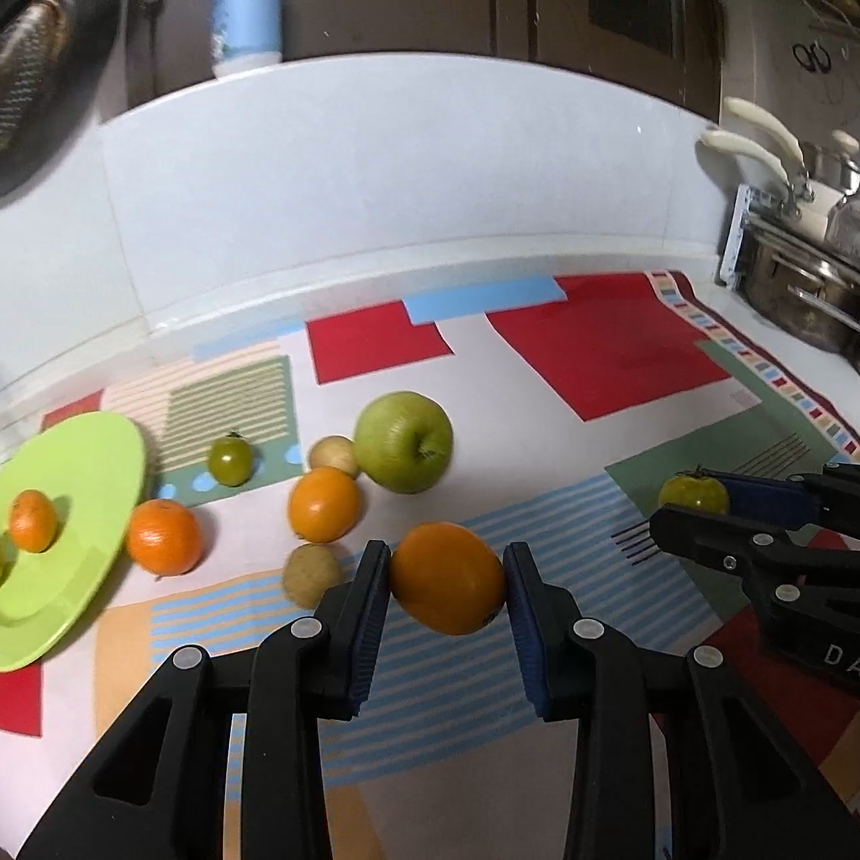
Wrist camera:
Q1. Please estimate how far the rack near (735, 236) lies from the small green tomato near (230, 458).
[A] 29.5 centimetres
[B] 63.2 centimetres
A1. [B]

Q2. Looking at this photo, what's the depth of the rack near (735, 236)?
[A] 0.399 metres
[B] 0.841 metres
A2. [A]

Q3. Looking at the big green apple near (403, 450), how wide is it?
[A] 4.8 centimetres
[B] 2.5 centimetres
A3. [A]

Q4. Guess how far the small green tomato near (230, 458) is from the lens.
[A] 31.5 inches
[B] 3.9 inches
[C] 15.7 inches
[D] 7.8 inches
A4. [D]

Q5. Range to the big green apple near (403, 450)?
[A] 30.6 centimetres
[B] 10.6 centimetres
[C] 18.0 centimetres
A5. [C]

